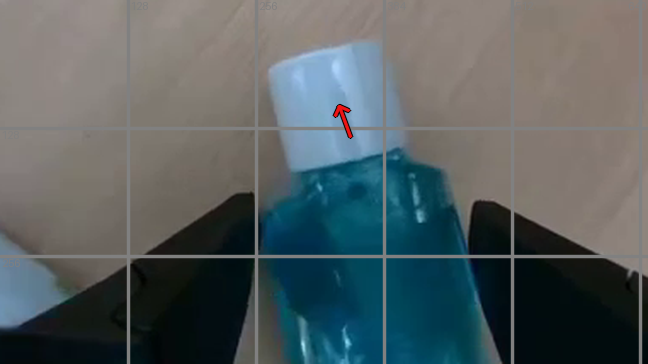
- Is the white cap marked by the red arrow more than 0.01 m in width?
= yes
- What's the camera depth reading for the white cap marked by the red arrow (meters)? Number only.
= 0.092
